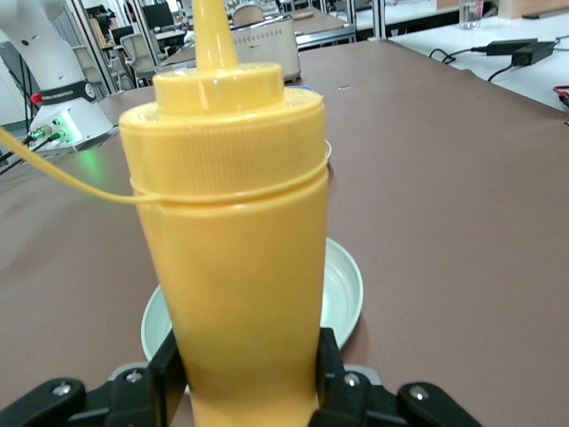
1. Say the depth of the point at [208, 119]. I need it in m.
0.068 m
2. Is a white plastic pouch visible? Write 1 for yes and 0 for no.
0
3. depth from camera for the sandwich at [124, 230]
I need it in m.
not in frame
4. Give the depth of the bottle at [230, 268] relative to the camera. I need it in m.
0.081 m
